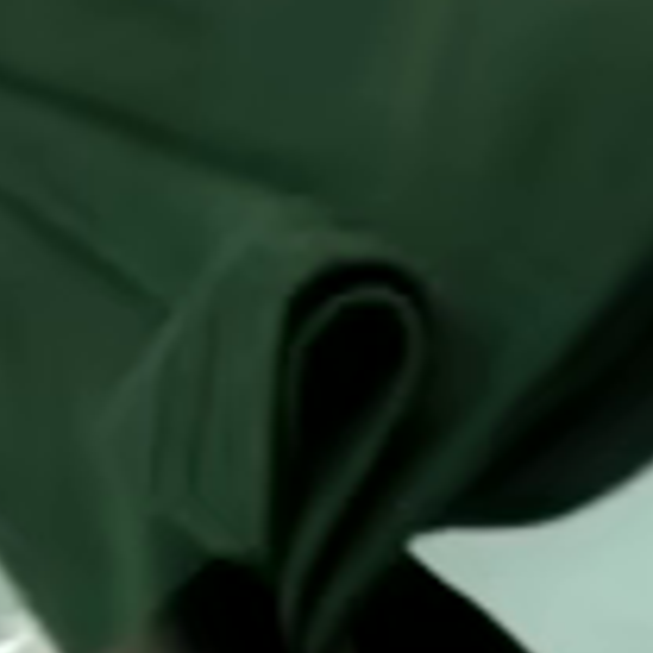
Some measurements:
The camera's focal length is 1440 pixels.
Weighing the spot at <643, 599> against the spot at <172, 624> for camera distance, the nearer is the spot at <172, 624>.
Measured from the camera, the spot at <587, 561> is 15.5 inches away.
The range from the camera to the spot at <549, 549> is 15.6 inches.
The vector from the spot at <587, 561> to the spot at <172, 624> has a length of 10.2 inches.
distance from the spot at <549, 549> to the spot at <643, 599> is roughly 1.1 inches
